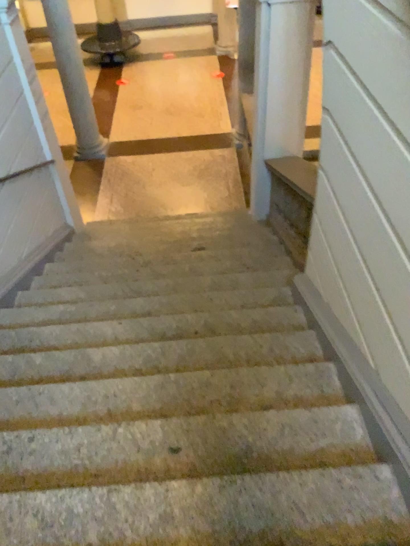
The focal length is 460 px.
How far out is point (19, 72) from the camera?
397 centimetres

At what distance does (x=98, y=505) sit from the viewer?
1.67 metres

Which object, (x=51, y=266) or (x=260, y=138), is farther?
(x=260, y=138)

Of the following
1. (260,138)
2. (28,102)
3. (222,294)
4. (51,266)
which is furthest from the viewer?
(260,138)

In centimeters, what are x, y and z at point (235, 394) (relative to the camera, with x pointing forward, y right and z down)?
(229, 15, 64)

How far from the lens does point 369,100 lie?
182 centimetres

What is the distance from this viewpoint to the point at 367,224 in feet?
6.45

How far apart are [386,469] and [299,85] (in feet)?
12.1

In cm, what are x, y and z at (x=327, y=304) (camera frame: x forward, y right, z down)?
(271, 73, 22)

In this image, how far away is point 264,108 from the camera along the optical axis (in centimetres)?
452

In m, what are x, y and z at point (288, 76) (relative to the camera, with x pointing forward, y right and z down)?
(4.31, 0.79, -1.79)

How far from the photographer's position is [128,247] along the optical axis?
484 centimetres

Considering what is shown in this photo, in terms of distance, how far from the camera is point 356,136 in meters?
2.00

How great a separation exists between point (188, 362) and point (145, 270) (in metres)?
1.66

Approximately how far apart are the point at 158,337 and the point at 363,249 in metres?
1.44

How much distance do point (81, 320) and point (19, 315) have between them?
516 mm

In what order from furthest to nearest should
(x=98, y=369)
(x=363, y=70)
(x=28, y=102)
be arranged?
(x=28, y=102) → (x=98, y=369) → (x=363, y=70)

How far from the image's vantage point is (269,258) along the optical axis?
4293mm

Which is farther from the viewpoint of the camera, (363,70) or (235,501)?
(363,70)

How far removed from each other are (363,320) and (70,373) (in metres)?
1.60

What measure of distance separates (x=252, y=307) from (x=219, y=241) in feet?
5.61

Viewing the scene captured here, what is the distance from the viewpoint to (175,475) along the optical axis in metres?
1.85
